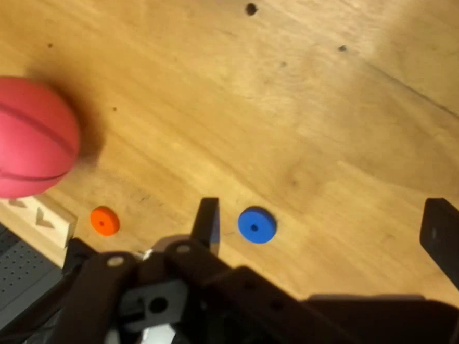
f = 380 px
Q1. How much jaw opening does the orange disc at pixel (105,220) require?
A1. Approx. 3.9 centimeters.

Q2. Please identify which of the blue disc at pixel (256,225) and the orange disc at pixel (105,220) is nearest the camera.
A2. The blue disc.

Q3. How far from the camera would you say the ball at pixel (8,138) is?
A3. Approx. 32.6 centimeters.

